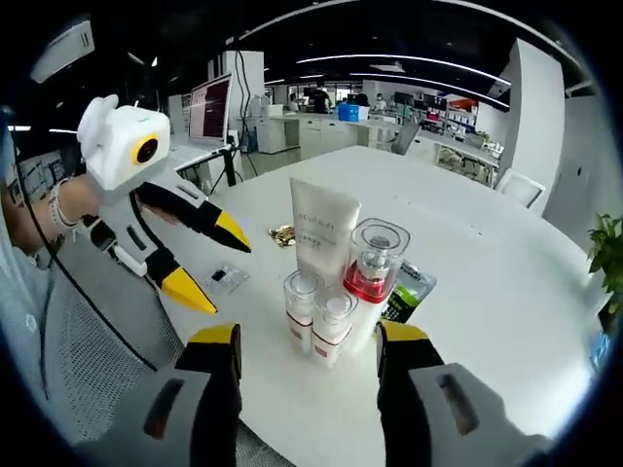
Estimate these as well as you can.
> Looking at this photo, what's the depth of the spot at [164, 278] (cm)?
Approximately 12.4 centimetres
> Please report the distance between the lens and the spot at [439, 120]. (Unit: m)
Approximately 3.607 metres
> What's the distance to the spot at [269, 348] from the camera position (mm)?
Approximately 220 millimetres
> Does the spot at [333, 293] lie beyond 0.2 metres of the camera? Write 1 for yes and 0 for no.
0
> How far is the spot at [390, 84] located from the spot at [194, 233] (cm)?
Approximately 593.8 centimetres
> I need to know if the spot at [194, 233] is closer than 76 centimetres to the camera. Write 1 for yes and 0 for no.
1
